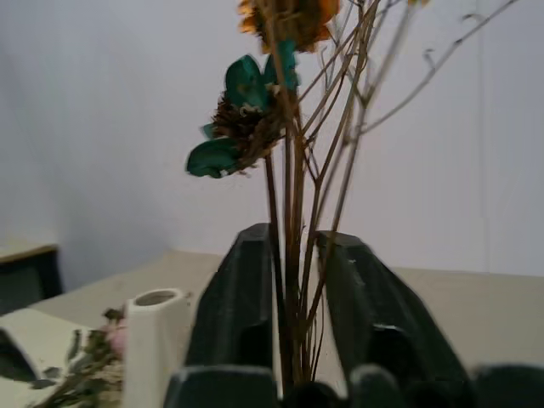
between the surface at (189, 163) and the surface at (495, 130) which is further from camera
the surface at (495, 130)
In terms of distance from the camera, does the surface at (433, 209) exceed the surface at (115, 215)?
no
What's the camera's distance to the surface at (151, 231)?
0.981 meters
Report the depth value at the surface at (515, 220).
0.541 meters
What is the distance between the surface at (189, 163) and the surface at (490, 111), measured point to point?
0.586 meters
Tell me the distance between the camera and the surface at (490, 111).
0.532 meters
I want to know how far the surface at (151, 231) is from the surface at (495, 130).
0.860 meters
